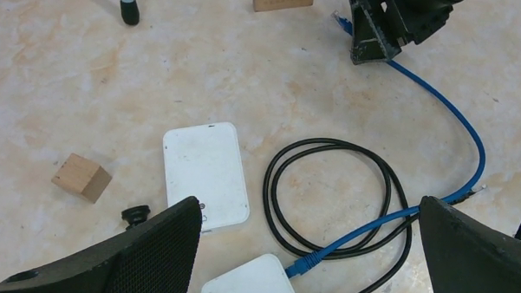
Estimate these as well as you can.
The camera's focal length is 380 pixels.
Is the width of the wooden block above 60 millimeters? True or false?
false

